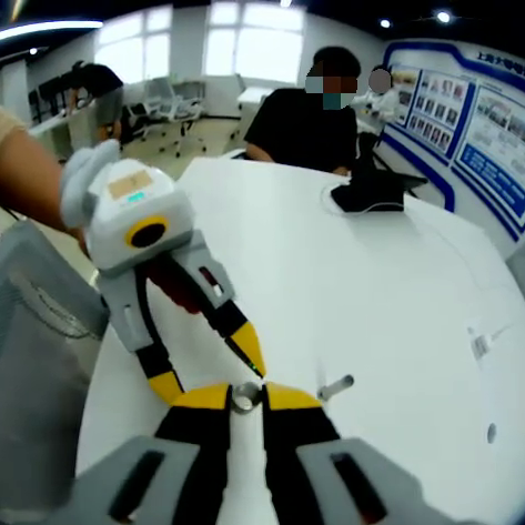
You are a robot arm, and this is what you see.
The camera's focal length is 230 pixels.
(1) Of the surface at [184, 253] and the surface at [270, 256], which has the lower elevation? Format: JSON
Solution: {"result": "surface at [270, 256]"}
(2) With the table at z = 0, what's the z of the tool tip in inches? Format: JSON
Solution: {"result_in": 4}
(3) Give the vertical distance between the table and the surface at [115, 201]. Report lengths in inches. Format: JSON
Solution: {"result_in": 7}
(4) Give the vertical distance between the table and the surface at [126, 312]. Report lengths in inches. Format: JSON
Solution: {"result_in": 4}
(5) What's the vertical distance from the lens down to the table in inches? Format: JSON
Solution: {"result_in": 10}
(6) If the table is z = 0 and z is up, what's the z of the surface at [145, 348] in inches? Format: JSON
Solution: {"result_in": 4}
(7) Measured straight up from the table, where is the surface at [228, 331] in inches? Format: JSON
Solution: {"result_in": 3}
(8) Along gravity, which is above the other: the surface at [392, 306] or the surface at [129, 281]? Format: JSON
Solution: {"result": "surface at [129, 281]"}
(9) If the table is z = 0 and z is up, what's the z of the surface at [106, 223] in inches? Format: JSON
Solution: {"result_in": 7}
